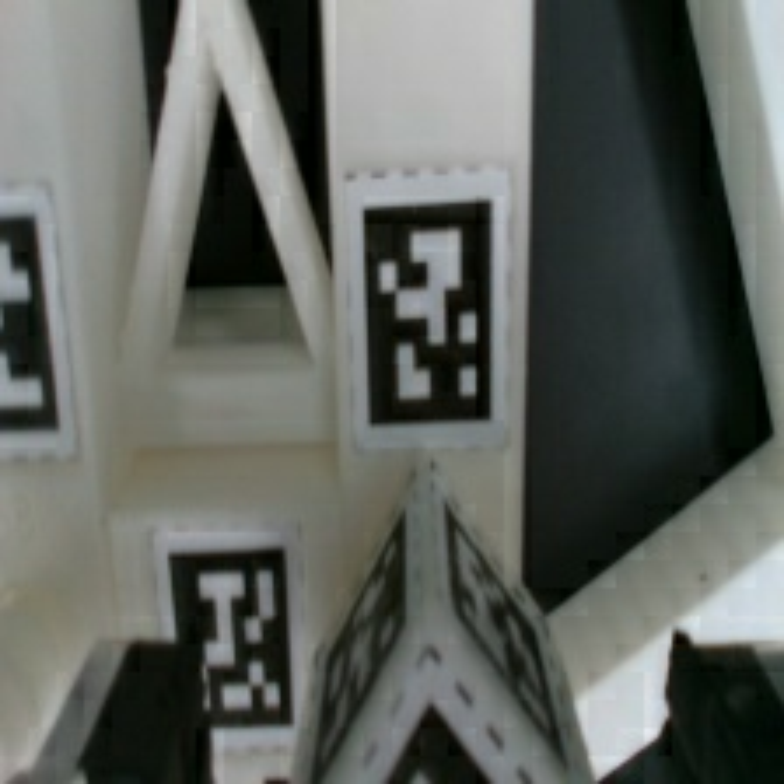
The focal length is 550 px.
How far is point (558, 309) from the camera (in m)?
0.186
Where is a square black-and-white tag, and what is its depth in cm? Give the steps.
Position in the image: (428, 250)
Endpoints: (351, 309), (505, 309)
Apparent span = 505 - 351 = 154 px
Actual span ≈ 2.4 cm
Distance from the camera = focal length * actual span / apparent span = 550 * 2.4 / 154 = 8.6 cm
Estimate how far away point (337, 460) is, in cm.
9.6
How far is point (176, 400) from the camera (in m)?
0.098
